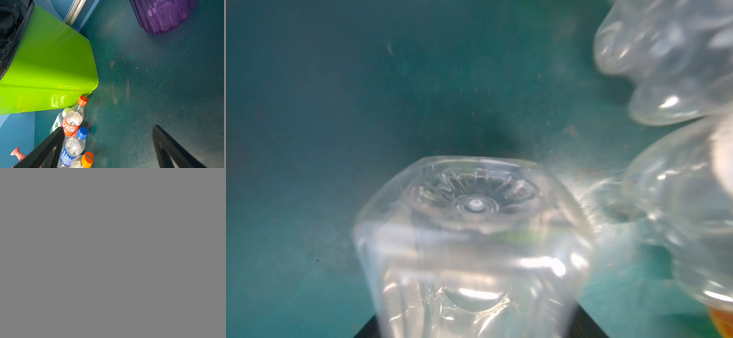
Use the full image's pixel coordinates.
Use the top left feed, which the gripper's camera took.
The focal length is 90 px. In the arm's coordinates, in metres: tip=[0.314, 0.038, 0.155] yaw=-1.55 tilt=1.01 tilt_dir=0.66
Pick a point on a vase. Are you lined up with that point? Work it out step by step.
Vase: pixel (163, 15)
Spot straight below the gripper: (151, 118)
Gap right in the image: about 0.058 m
Gap up in the image: about 0.160 m
Image right, in the arm's axes = (cos(yaw), sin(yaw)) = (cos(-1.55), sin(-1.55)) = (0.021, -1.000)
Image up, in the arm's axes = (-sin(yaw), cos(yaw)) = (1.000, 0.021)
Move = gap right * image right + gap up * image up = 0.058 * (0.021, -1.000) + 0.160 * (1.000, 0.021) = (0.161, -0.055) m
Target = tip + move = (0.314, 0.038) + (0.161, -0.055) = (0.475, -0.017) m
Length of the move = sqrt(0.161^2 + (-0.055)^2) = 0.170 m
Lined up (within 0.02 m)? 0.170 >= 0.02, so no
